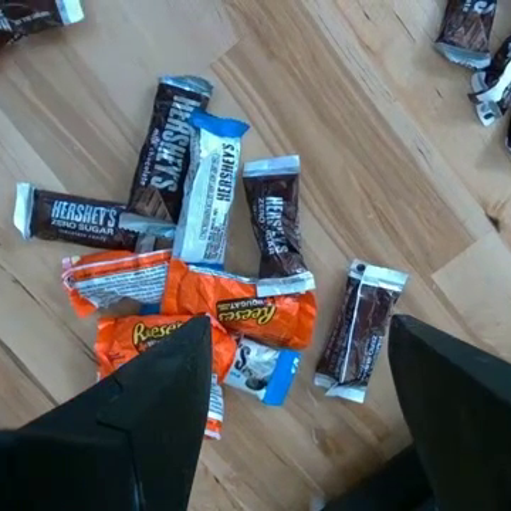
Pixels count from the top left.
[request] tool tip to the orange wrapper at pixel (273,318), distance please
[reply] around 5.8in
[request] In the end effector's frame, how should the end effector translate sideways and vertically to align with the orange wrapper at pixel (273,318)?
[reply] 0.2in to the left, 2.6in down
